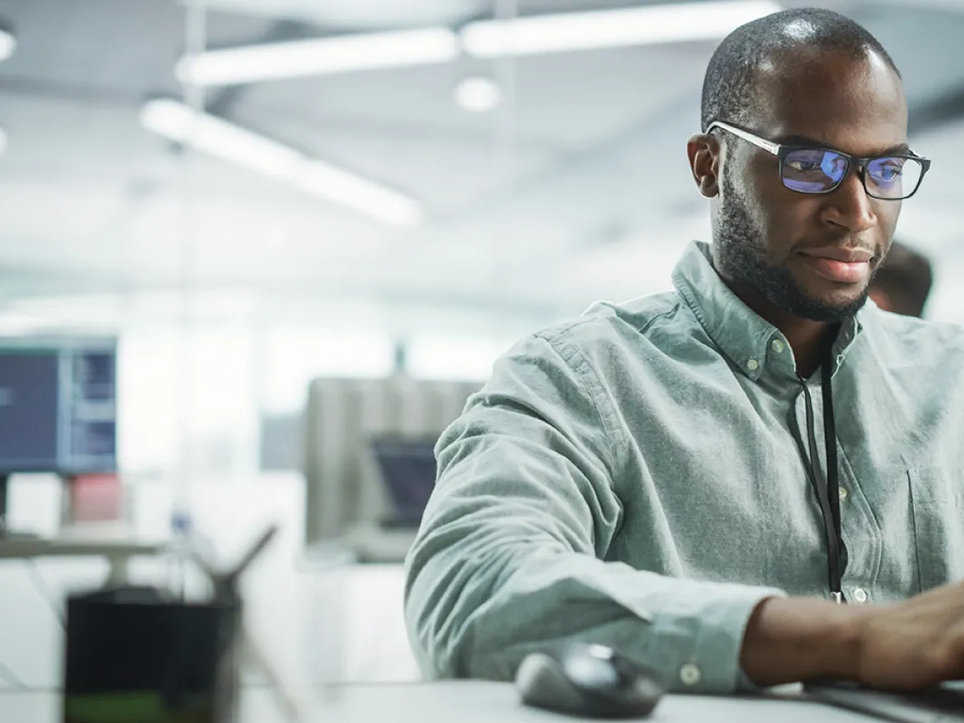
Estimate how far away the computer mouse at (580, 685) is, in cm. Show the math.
Opposite edges: (516, 672), (663, 693)
Real span ~ 9.4 cm
Apparent span = sqrt((663 - 516)**2 + (693 - 672)**2) = 148 px
Focal length ~ 1160 px
Depth = focal length * real span / apparent span = 1160 * 9.4 / 148 = 73.7 cm
